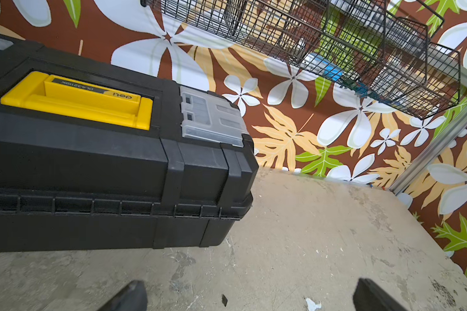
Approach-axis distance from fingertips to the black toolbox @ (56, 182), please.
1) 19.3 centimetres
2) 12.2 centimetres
2
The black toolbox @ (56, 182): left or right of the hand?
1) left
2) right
1
